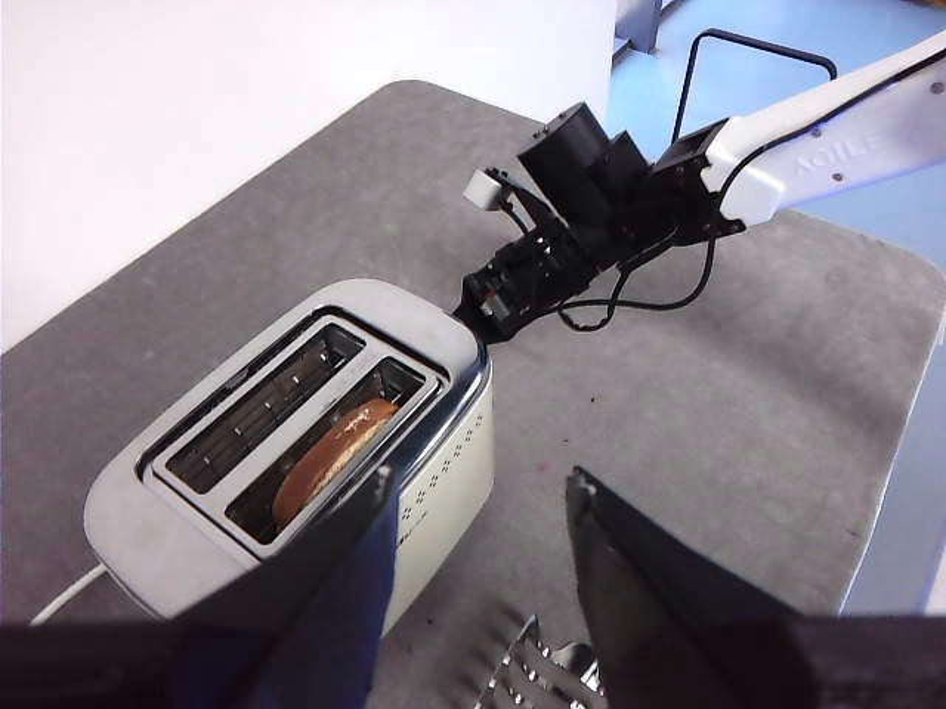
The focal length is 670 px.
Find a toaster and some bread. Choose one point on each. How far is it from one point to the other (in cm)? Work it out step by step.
Toaster: pixel (179, 510), depth ≈ 38.2 cm
Bread: pixel (359, 424), depth ≈ 41.8 cm
Gap across the image ≈ 10.5 cm
Depth gap = 41.8 - 38.2 = 3.6 cm
Total distance = √(gap across the image² + depth gap²) = √(10.5² + 3.6²) = 11.1 cm
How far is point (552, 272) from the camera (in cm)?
54.0
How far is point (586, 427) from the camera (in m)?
0.63
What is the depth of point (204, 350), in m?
0.69
